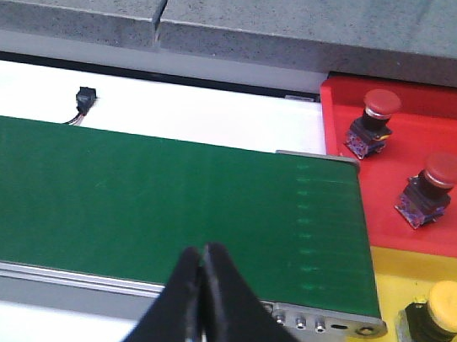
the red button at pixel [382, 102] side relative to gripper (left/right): Right.
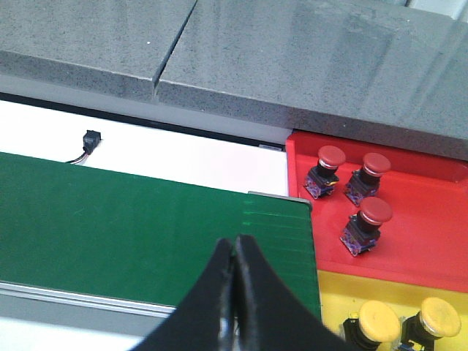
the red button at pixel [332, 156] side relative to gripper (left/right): Right.
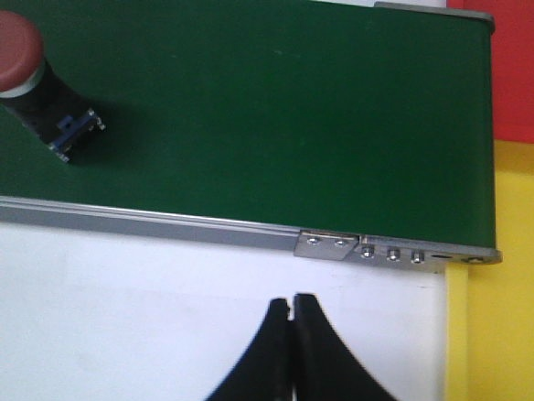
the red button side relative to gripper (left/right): Left.
